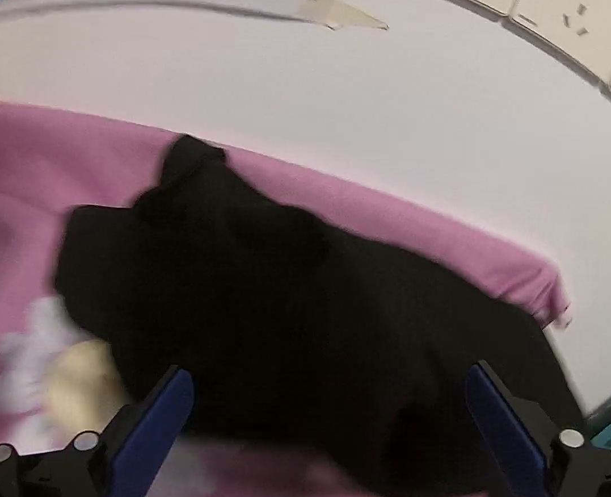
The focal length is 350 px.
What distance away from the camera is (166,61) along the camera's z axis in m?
0.18

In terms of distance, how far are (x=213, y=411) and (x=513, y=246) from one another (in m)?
0.20

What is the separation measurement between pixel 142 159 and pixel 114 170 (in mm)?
25

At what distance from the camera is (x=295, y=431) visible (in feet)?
0.36

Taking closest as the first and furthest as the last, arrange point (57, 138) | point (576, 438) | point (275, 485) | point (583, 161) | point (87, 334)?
point (576, 438) < point (275, 485) < point (87, 334) < point (583, 161) < point (57, 138)

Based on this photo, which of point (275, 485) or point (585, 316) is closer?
point (275, 485)

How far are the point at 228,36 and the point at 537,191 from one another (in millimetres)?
202

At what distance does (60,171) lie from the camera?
21.2 centimetres

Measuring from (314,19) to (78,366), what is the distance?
0.19 m

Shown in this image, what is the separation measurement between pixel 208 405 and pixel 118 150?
17.7cm

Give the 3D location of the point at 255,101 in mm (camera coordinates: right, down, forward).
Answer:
(-29, -84, 188)

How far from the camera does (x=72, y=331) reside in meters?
0.13

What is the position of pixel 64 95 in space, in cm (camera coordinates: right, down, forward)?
(-18.2, -11.7, 19.9)

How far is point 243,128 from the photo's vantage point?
0.20 meters

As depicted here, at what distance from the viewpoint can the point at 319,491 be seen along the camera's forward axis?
0.10 m

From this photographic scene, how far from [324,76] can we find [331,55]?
13 mm

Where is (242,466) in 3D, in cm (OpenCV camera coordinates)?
(-2.4, 7.6, 10.6)

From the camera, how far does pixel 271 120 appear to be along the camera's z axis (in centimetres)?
19.3

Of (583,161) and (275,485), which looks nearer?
(275,485)

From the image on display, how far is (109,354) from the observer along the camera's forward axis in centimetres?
12.2

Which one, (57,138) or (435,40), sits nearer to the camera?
(435,40)

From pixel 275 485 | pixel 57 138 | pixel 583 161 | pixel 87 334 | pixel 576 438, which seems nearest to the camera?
pixel 576 438

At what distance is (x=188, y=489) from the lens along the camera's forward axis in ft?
0.32
